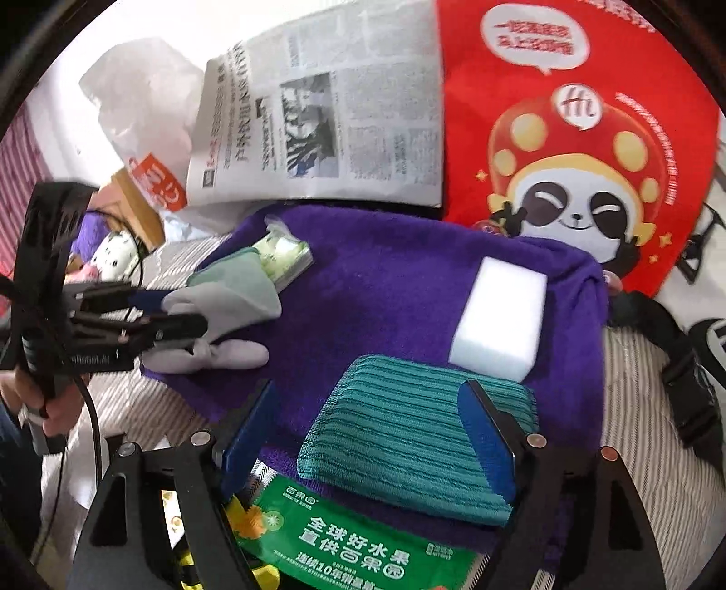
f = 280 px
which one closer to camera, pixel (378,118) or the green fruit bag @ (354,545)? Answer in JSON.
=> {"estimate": "green fruit bag @ (354,545)"}
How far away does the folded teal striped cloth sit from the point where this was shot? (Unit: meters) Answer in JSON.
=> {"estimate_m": 0.114}
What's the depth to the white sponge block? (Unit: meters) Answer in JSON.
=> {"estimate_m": 0.156}
